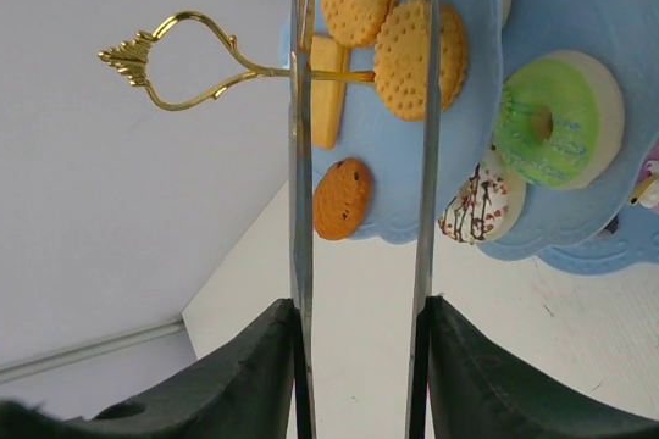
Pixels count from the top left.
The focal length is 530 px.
With pixel x growing to the right, is the x of the yellow bar biscuit minus the x of the green donut positive or negative?
negative
Someone named the side of the green donut that the brown cookie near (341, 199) is on and got it wrong. Which side did they name, left or right?
right
Suppose the photo is turned upside down. Does the brown cookie end up nearer the bottom than the green donut?
no
